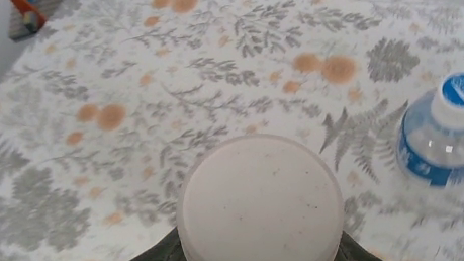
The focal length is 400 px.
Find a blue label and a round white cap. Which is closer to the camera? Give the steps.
Blue label: at (463, 89), depth ~ 24.2 cm
Round white cap: at (261, 203), depth ~ 9.9 cm
Comparison: 9.9 < 24.2
Closer: round white cap
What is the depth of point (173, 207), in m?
0.44
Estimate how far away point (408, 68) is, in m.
0.44
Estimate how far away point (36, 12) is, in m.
0.69
